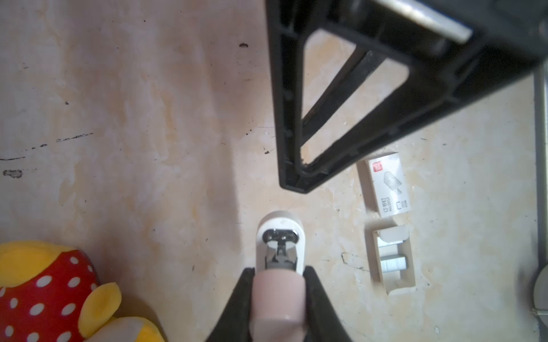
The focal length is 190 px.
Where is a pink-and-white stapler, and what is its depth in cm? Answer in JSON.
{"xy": [280, 236], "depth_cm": 9.8}
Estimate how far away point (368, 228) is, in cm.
20.5
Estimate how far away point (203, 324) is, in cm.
21.6
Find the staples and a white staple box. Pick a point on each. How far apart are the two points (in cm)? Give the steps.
Staples: at (392, 264), depth ≈ 19.7 cm
White staple box: at (388, 183), depth ≈ 18.7 cm
Difference in the image plane ≈ 7.9 cm
Depth difference = 19.7 - 18.7 = 1.0 cm
Total distance = √(difference in the image plane² + depth difference²) = √(7.9² + 1.0²) = 8.0 cm
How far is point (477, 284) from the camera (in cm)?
20.5
